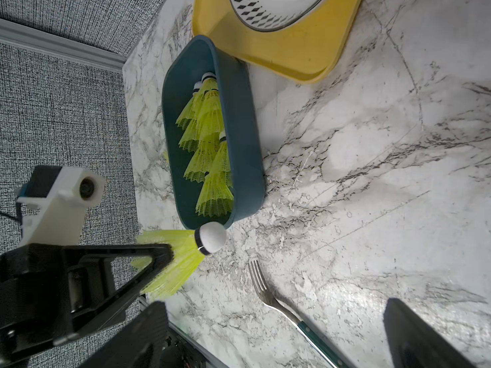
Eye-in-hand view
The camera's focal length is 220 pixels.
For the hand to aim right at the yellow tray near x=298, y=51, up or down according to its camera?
Up.

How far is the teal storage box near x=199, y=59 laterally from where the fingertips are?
Left by 11.5 centimeters.

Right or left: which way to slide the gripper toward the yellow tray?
Right.

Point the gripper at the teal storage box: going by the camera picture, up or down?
Up.

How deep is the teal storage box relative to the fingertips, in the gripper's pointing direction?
31.7 centimeters.

